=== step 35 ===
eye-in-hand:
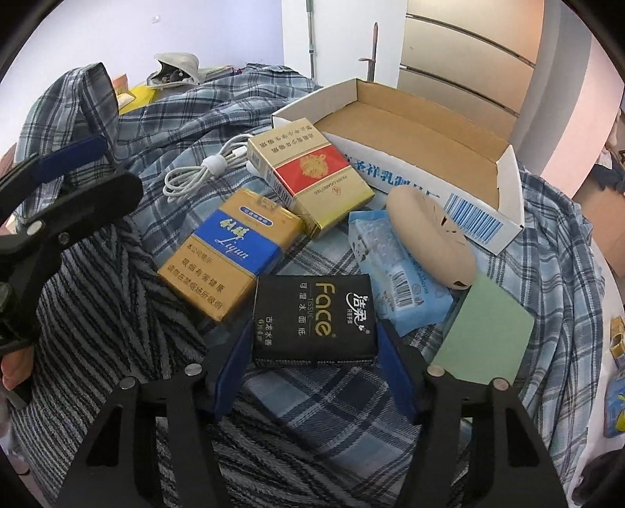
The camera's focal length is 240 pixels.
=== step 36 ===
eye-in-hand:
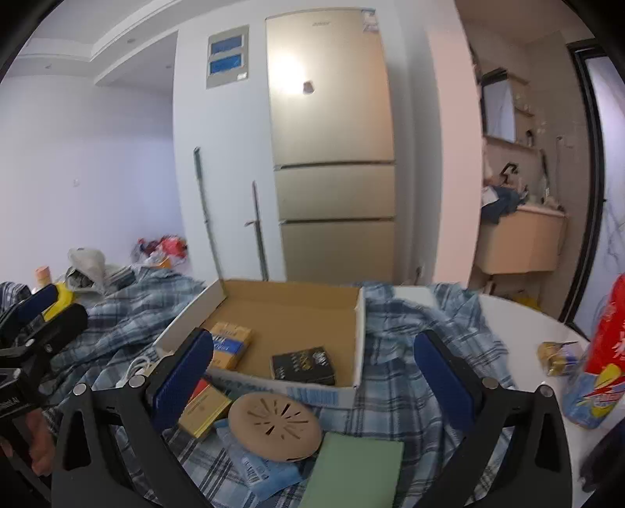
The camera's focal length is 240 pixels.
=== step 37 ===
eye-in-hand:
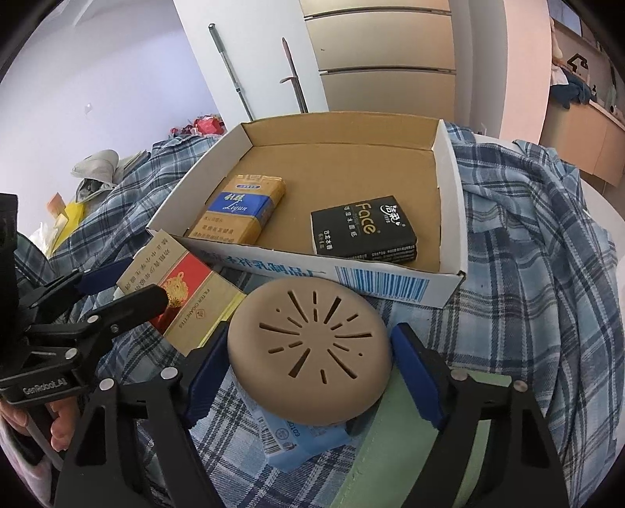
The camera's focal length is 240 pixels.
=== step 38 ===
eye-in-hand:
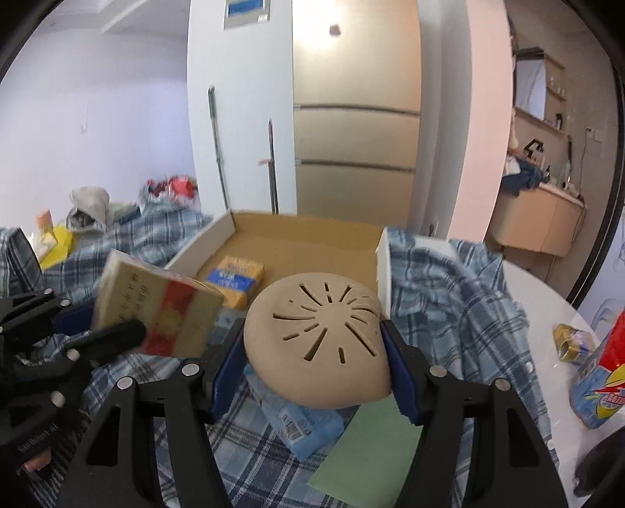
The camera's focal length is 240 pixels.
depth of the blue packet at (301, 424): 132 millimetres
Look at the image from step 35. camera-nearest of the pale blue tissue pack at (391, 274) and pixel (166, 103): The pale blue tissue pack at (391, 274)
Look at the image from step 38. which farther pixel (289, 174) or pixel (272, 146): Pixel (289, 174)
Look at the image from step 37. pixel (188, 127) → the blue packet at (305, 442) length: 3209 millimetres
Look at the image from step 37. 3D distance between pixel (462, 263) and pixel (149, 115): 3125 millimetres
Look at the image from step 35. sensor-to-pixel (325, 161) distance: 165 millimetres
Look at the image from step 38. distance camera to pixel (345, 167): 950 millimetres
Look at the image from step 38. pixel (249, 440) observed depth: 139 millimetres
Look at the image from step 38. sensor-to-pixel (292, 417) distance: 135 millimetres
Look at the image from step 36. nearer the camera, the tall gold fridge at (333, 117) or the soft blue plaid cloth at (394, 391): The soft blue plaid cloth
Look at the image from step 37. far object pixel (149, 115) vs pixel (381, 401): Pixel (149, 115)
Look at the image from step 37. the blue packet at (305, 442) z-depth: 83 millimetres
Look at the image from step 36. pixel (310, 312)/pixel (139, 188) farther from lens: Pixel (139, 188)
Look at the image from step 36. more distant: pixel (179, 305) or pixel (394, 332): Pixel (179, 305)
